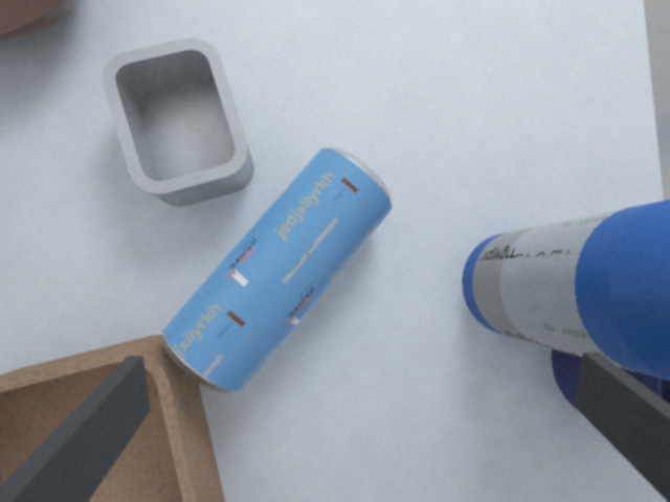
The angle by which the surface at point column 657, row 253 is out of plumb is 32°.
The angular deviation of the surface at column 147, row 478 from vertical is 90°.
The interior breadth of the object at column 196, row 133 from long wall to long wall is 48 mm.
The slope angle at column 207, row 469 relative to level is 90°.
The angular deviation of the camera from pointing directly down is 8°.
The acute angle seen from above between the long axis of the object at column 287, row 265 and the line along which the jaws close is 50°.
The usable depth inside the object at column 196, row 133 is 31 mm.
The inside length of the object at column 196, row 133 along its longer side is 64 mm.
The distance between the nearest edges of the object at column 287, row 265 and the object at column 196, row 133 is 23 mm.
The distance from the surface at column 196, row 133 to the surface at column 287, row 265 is 108 mm.
